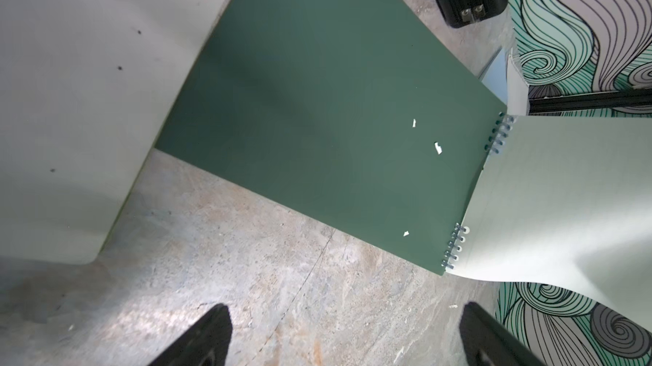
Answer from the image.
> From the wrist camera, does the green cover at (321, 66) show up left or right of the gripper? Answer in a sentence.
With respect to the fingers, the green cover at (321, 66) is located on the left.
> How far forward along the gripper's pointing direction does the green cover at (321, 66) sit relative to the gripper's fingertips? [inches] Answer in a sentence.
The approach-axis offset between the TCP and the green cover at (321, 66) is 4.7 inches.
